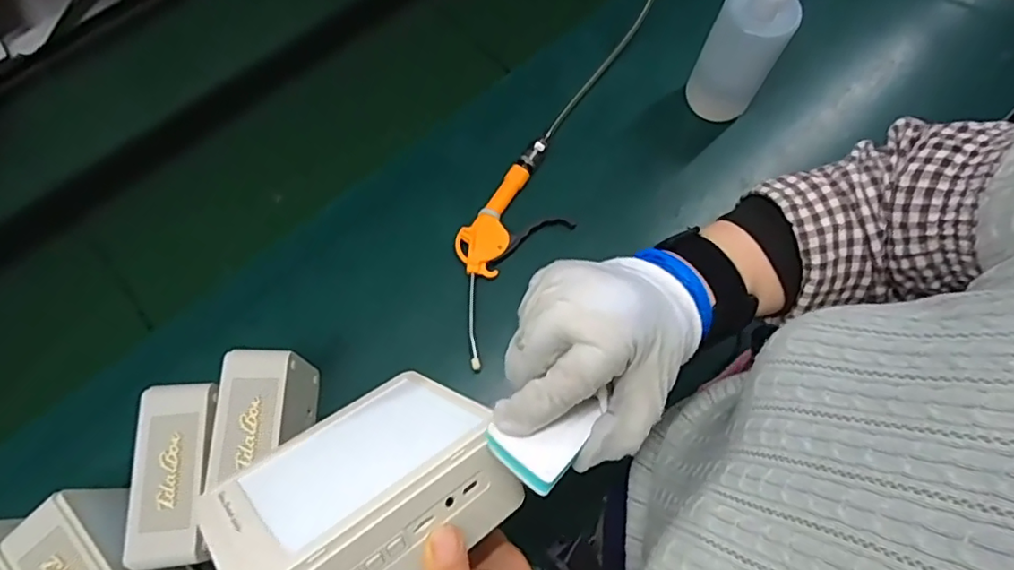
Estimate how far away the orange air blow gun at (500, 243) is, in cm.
60.9
